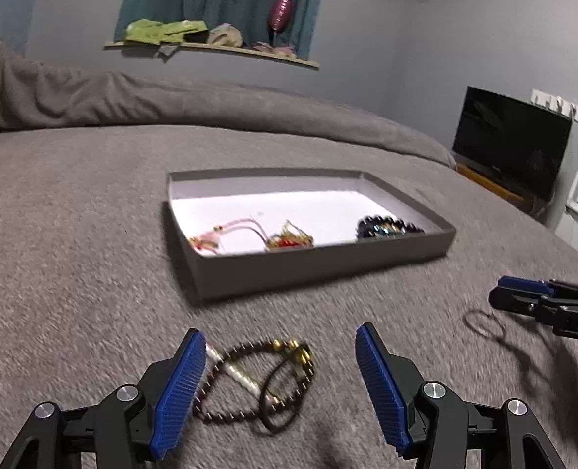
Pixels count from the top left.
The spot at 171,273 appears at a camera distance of 0.225 m.
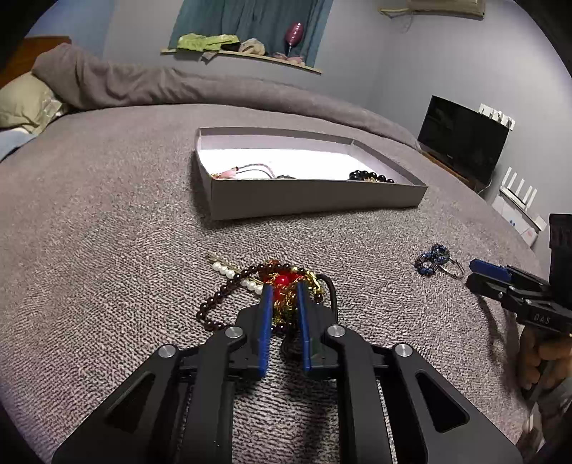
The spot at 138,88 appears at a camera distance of 0.512 m.
